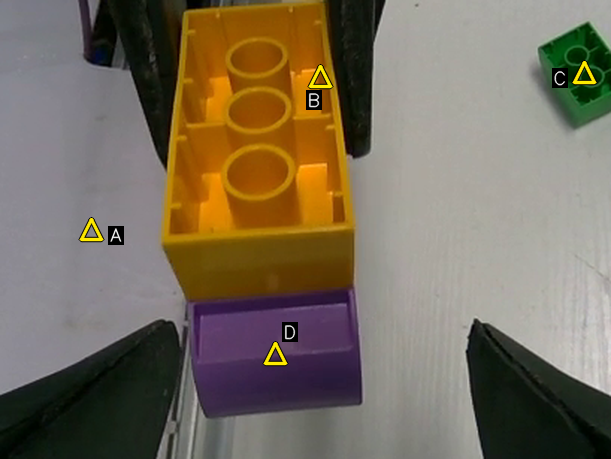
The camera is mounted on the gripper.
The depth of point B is 5.1 inches.
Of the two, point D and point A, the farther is point A.
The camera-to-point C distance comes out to 12.6 inches.
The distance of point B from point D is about 2.4 inches.
